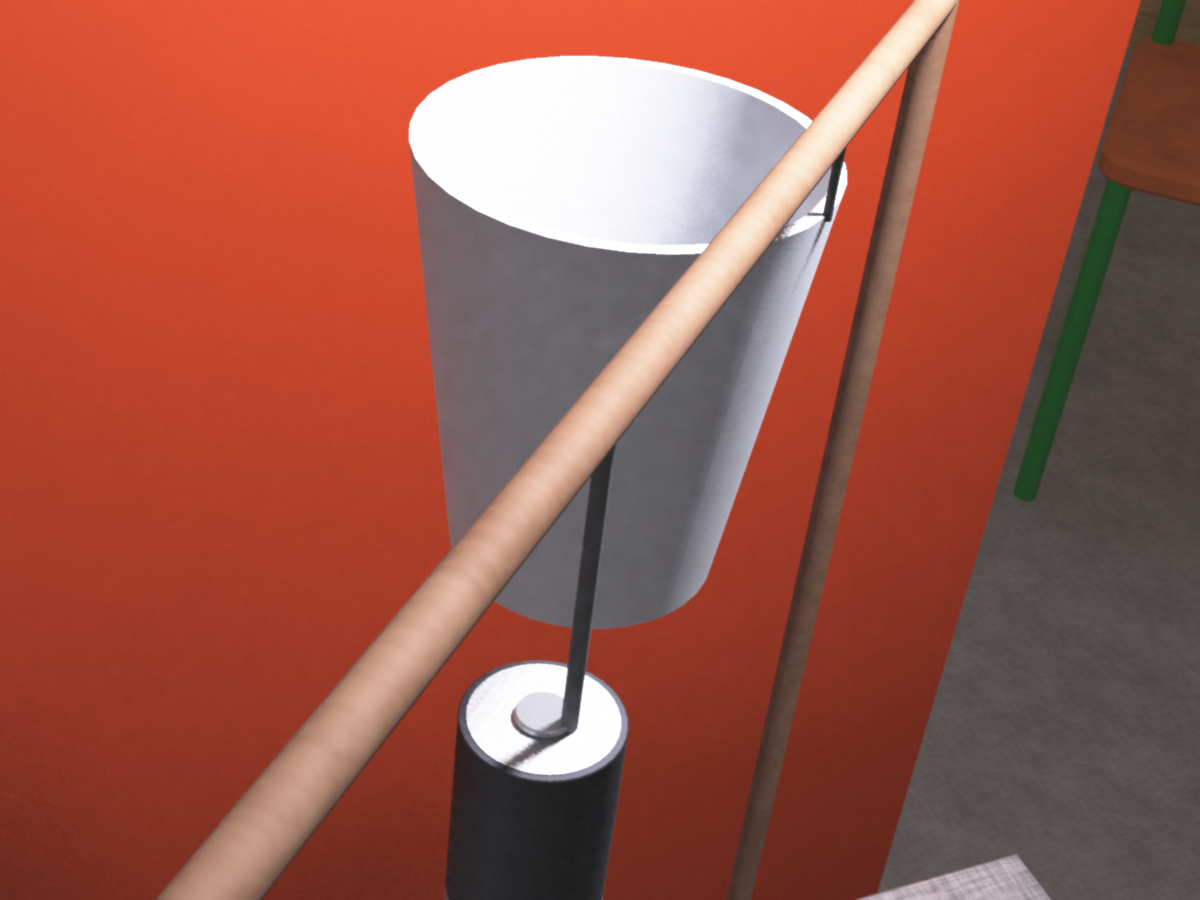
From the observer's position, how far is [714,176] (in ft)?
1.23

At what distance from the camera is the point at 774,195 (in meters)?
0.27

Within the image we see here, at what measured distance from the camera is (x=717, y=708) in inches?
31.80

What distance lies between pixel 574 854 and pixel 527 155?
0.17 metres

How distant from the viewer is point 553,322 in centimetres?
31.7

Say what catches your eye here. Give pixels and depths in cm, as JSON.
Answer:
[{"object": "cup", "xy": [589, 296], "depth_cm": 31.1}]

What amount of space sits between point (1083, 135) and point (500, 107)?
0.39m

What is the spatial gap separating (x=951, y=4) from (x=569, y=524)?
0.13 metres

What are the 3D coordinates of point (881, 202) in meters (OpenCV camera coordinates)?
(0.064, -0.056, 0.391)

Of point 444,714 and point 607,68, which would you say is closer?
point 607,68

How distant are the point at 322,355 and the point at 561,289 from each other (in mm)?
309

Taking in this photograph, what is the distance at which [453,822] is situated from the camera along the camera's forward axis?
0.881 feet

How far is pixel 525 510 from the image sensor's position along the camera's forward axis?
0.20 meters

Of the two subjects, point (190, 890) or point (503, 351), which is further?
point (503, 351)

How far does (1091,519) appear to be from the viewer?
2106 mm

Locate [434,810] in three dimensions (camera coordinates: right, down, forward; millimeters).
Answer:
(-74, 161, 771)

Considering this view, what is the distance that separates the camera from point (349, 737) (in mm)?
168

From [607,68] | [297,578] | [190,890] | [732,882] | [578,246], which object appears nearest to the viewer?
[190,890]
